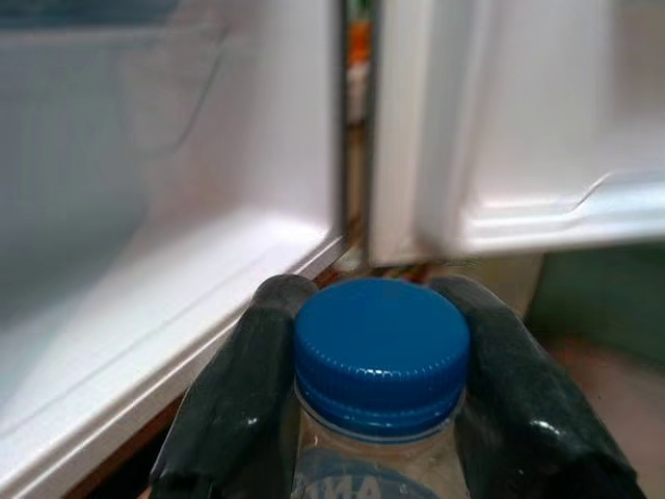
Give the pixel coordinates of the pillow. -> Not in the image
Locate a blue screw cap and estimate the distance from the camera (centimetres). -> (379, 351), 6 cm
